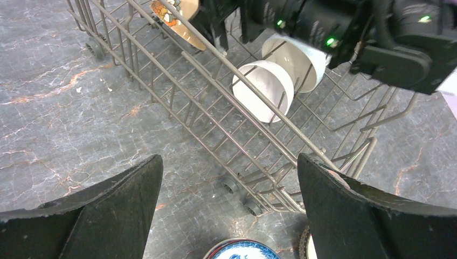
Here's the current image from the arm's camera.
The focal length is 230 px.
The approach depth from the fingertips to the dish rack seen at <185, 75> is about 29.0 centimeters.
For the fingers to line up with the dish rack seen at <185, 75>, the hand should shift 8.8 centimeters left.
